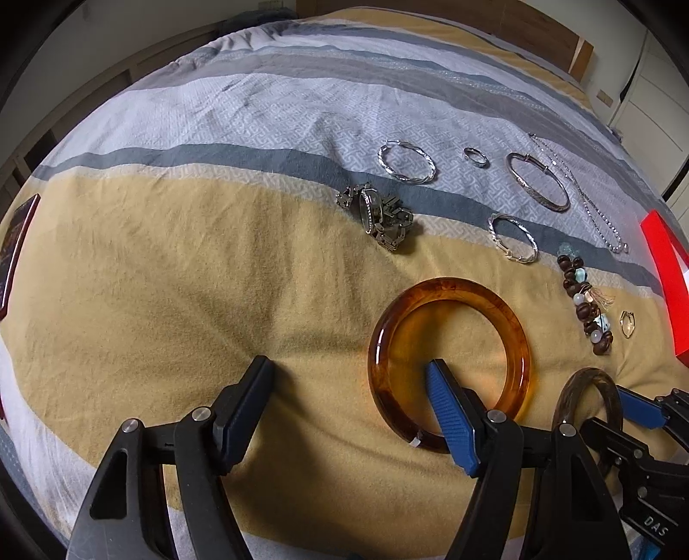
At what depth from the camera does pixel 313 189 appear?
0.426 feet

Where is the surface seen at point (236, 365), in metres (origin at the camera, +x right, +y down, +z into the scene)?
(-0.042, 0.027, 0.089)

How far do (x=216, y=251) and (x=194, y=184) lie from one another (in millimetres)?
55

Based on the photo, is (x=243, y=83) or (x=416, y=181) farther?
(x=243, y=83)

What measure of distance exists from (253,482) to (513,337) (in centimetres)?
12.3

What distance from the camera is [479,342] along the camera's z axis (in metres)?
0.107

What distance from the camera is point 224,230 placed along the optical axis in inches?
4.37

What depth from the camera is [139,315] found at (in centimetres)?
9.0

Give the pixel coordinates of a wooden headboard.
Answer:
[516, 26]

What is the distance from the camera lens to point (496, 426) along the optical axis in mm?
62

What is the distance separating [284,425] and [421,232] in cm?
10.8

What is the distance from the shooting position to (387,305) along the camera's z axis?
0.350ft

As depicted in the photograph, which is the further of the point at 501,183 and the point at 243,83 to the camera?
the point at 243,83

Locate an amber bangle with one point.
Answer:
(448, 362)

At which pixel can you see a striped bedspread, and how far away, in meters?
(181,258), 0.103 meters

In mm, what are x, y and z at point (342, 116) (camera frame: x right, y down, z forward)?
(-6, -140, 177)

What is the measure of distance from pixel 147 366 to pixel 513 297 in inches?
6.74

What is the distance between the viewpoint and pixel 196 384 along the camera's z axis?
83 mm

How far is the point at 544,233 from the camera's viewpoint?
144 mm
